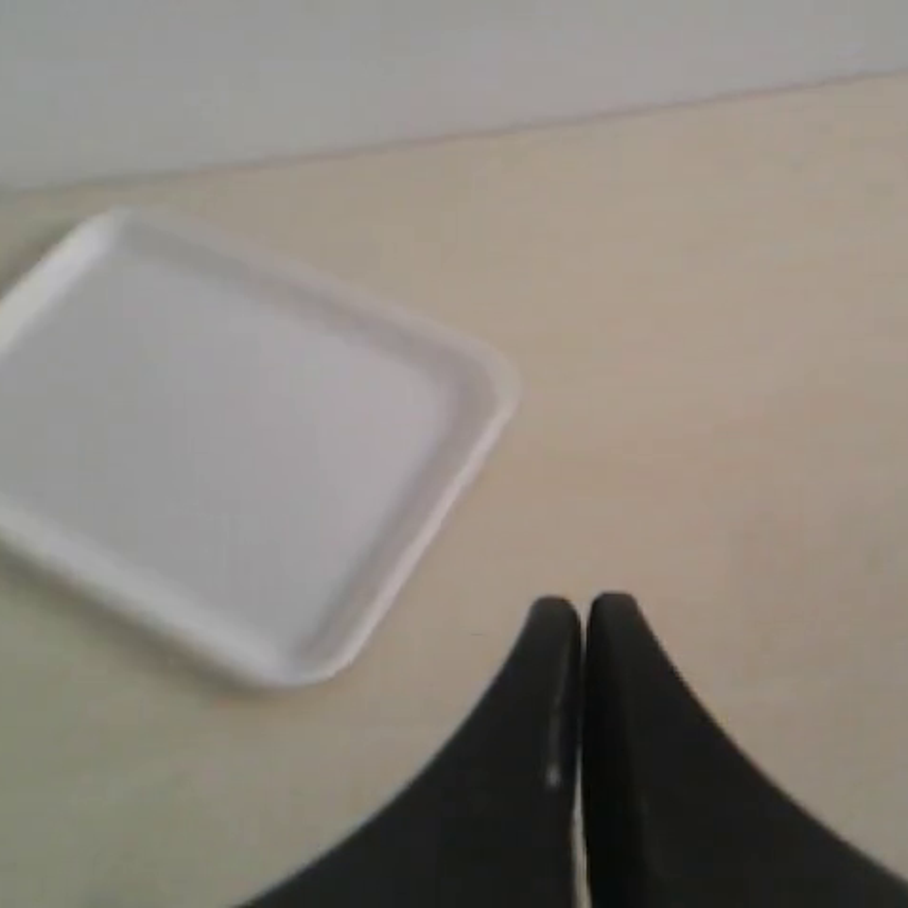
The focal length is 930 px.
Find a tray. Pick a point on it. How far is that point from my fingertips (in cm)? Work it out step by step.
Where the fingertips would meet: at (583, 661), depth: about 12.0 cm
Tray: at (214, 434), depth: about 45.3 cm
Forward = object depth - fingertip depth = 45.3 - 12.0 = 33.3 cm
Right of the fingertips: about -18.0 cm
Down from the fingertips: about -2.2 cm
Straight-line distance = sqrt(forward^2 + right^2 + down^2) = sqrt(33.3^2 + (-18.0)^2 + (-2.2)^2) = 37.9 cm
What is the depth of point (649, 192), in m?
0.544
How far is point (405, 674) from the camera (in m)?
0.394
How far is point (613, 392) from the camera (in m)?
0.468
